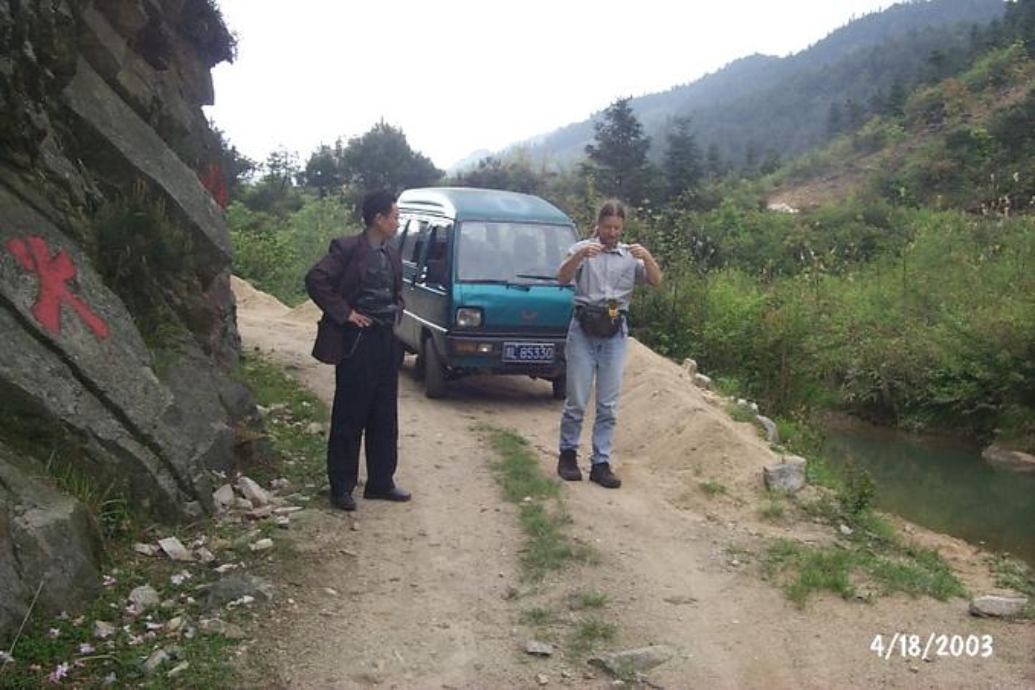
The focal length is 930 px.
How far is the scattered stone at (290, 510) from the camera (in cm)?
605.5
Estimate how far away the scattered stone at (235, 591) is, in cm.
470.7
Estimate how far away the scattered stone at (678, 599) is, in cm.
521.5
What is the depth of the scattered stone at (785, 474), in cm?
726.2
